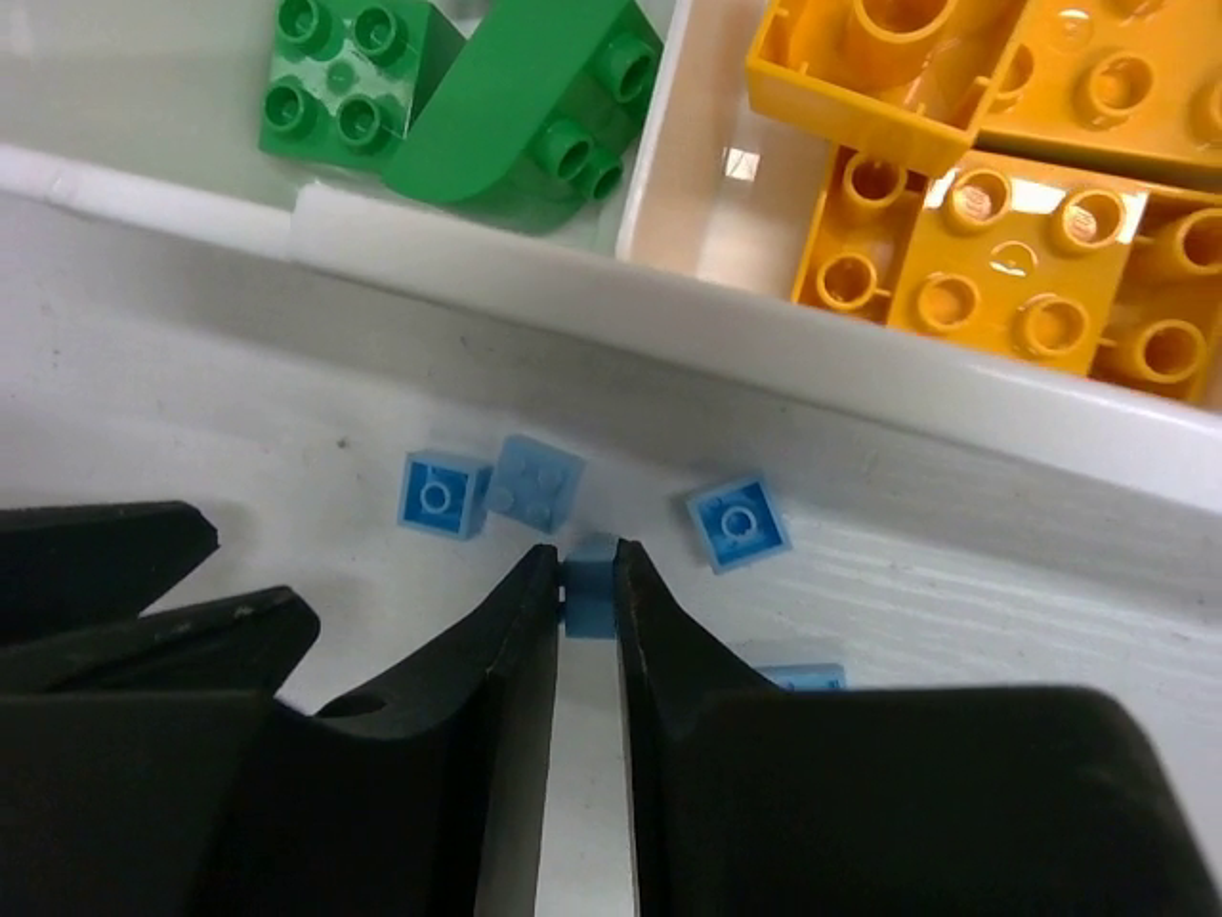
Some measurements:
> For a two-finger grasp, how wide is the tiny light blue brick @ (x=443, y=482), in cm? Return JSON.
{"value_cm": 1.8}
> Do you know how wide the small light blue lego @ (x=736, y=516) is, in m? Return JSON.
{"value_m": 0.015}
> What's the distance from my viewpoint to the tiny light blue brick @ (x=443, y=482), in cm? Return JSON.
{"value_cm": 15.7}
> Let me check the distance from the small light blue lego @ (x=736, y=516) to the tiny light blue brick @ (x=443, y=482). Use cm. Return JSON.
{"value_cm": 6.0}
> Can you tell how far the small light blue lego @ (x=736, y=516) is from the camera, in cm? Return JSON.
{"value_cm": 14.7}
